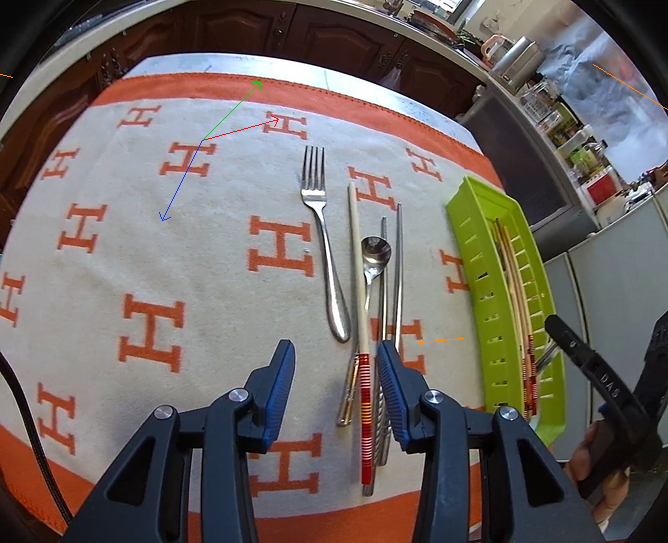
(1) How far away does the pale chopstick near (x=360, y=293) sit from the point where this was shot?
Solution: 181 millimetres.
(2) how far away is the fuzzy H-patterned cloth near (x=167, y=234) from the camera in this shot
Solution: 154 millimetres.
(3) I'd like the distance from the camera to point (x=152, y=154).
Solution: 169 millimetres.
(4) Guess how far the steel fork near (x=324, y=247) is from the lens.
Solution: 191 millimetres.
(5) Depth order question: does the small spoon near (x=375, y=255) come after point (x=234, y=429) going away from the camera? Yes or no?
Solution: Yes.
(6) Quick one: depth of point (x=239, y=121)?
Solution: 214 millimetres.
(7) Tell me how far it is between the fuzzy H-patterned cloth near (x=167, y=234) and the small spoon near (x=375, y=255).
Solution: 158 millimetres.
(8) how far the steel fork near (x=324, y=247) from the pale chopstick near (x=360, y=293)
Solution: 44 millimetres.
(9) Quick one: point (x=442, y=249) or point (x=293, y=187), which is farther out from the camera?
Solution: Point (x=442, y=249).
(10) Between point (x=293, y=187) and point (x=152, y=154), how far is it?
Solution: 140 millimetres.
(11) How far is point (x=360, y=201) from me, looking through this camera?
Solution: 223 millimetres.
